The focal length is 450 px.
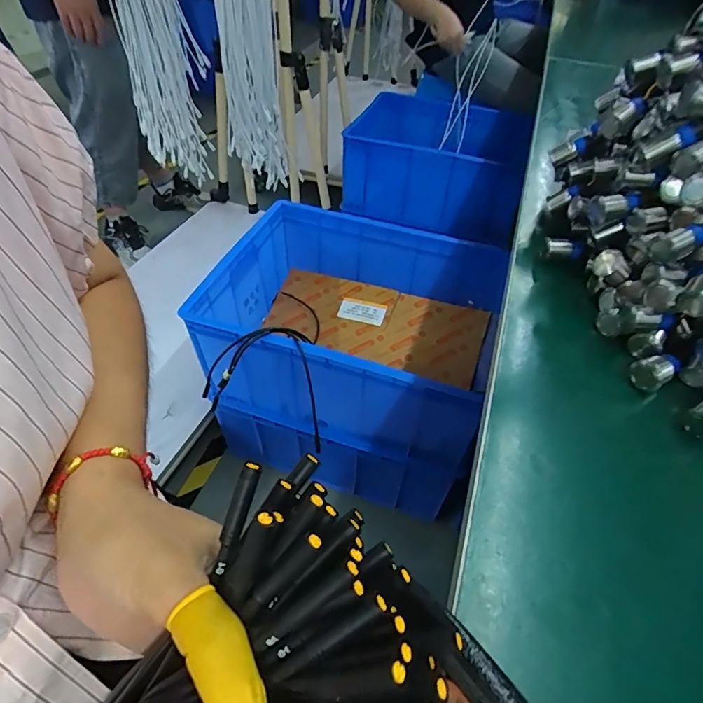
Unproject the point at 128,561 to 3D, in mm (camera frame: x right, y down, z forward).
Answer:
(-89, 84, 180)

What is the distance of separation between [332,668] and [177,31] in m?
1.27

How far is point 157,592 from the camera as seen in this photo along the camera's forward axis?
0.17 m

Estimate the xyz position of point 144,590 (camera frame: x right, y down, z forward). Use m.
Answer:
(-0.079, 0.092, 0.173)

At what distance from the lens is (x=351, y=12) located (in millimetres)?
2357

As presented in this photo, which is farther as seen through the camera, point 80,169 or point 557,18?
point 557,18

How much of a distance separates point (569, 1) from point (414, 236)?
1158mm

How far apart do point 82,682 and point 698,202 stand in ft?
1.53

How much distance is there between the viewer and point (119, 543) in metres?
0.19

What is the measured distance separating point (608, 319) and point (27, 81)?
404 mm

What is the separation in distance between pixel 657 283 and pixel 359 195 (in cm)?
115.4

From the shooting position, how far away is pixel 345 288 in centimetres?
97.6

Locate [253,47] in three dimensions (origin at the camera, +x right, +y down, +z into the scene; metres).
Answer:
(-0.199, -0.618, 0.917)

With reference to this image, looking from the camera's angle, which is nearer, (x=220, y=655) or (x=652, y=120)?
(x=220, y=655)

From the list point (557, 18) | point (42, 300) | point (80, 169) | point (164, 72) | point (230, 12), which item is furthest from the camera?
point (557, 18)

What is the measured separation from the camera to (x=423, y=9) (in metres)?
1.36

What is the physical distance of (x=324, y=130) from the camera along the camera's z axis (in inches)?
60.08

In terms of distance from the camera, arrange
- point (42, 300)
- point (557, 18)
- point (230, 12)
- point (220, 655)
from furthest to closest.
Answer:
point (557, 18), point (230, 12), point (42, 300), point (220, 655)

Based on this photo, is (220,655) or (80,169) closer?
(220,655)

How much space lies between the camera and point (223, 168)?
4.639 ft

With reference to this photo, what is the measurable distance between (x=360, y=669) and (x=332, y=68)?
1641mm

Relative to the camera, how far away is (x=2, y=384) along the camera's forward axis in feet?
0.63

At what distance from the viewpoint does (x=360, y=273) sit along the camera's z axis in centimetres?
101.6
